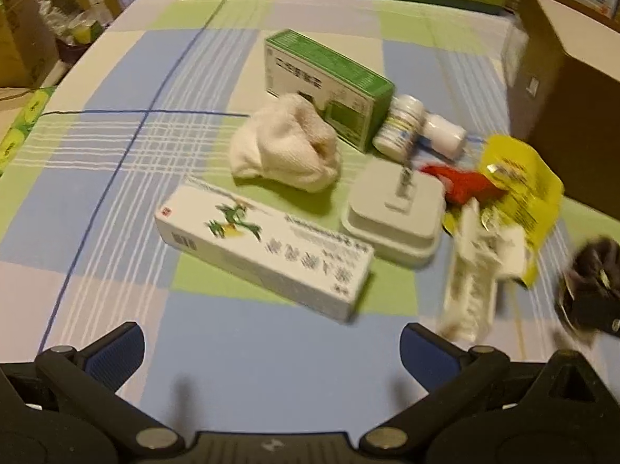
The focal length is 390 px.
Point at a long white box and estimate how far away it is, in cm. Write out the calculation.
Pixel: (264, 251)
Edge pixels: (247, 280), (277, 209)
Span in the image = sqrt((277 - 247)^2 + (280 - 209)^2) = 77 px
True span: about 4.4 cm
Distance from the camera = focal length * true span / span in the image = 390 * 4.4 / 77 = 22.3 cm
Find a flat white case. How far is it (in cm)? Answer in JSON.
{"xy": [394, 207], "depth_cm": 22.8}
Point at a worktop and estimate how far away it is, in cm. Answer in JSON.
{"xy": [115, 190], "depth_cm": 27.9}
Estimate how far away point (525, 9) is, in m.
0.31
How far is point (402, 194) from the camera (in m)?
0.23
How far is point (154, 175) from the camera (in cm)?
28.8
